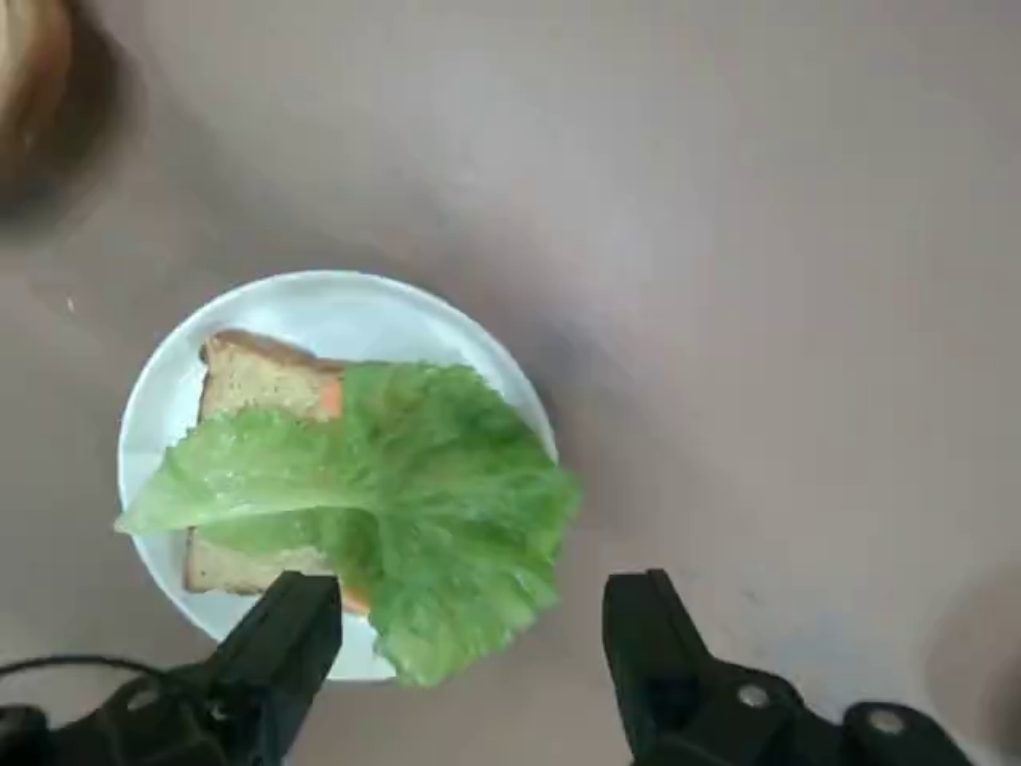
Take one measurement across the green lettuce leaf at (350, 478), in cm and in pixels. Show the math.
Real span ≈ 14.8 cm
Edge pixels: (224, 412), (554, 586)
Span in pixels = √((554 - 224)² + (586 - 412)²) = 373 px
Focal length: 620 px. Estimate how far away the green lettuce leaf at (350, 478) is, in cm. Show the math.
Distance = focal length × real span / span in pixels = 620 × 14.8 / 373 = 24.6 cm
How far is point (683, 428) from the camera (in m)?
0.278
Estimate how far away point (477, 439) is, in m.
0.245
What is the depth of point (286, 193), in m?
0.252
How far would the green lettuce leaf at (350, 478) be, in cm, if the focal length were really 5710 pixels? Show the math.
Distance = focal length × real span / span in pixels = 5710 × 14.8 / 373 = 226.6 cm
